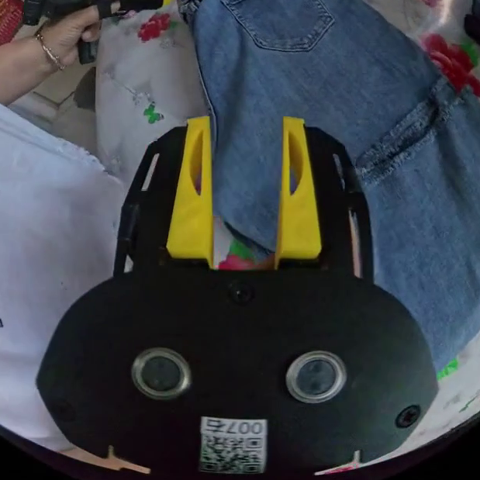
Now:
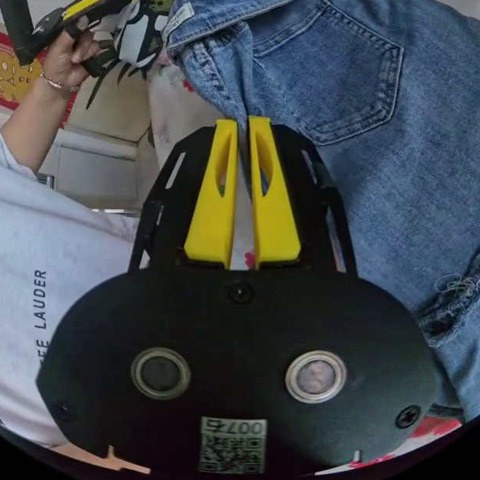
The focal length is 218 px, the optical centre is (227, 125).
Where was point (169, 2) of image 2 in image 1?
out of view
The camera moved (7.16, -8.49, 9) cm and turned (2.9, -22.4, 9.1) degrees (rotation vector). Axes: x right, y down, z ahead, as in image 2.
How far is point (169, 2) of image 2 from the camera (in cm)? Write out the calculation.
In image 1: out of view, so can't triangulate
Depth ≈ 48.9 cm
